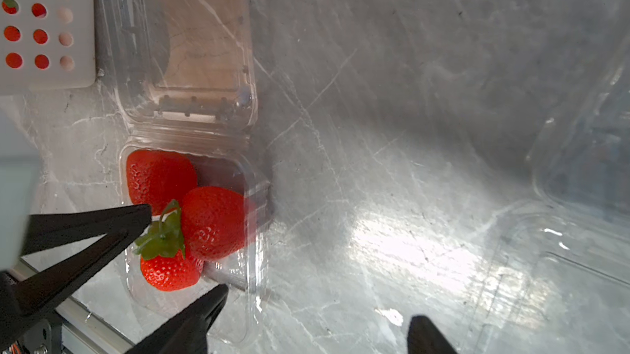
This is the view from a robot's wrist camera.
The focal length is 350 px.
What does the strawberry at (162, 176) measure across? About 3.8 cm
